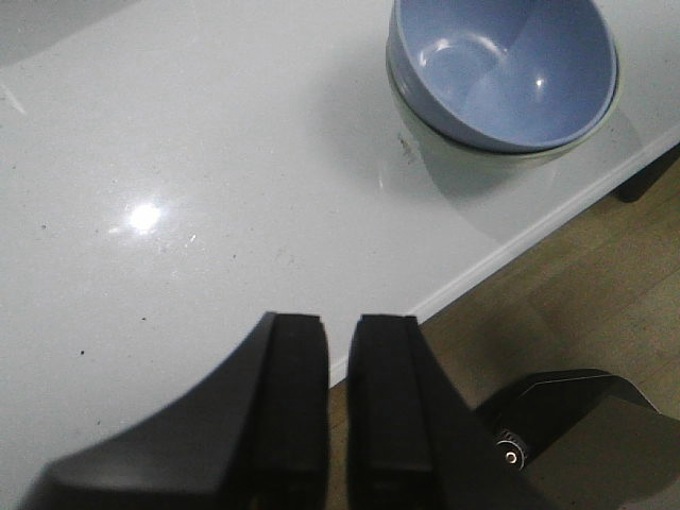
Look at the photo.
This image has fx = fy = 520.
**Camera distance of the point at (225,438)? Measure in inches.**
roughly 2.8 inches

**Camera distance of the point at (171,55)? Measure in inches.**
roughly 14.7 inches

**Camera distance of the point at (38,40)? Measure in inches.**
roughly 15.1 inches

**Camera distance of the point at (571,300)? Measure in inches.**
roughly 42.5 inches

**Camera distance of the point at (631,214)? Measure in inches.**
roughly 45.1 inches

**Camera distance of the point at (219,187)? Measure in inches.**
roughly 13.2 inches

